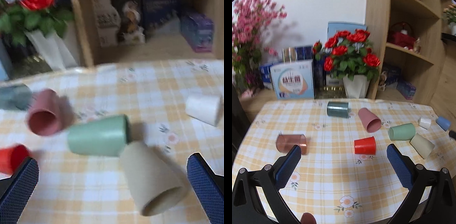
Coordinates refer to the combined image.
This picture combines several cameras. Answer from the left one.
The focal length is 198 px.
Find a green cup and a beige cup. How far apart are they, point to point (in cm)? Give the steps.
Green cup: at (98, 135), depth ≈ 32.3 cm
Beige cup: at (153, 181), depth ≈ 24.0 cm
Gap across the image ≈ 9.0 cm
Depth gap = 32.3 - 24.0 = 8.3 cm
Straight-line distance = √(gap across the image² + depth gap²) = √(9.0² + 8.3²) = 12.2 cm
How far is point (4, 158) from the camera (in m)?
0.309
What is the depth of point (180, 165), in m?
0.319
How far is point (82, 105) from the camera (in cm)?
47.5
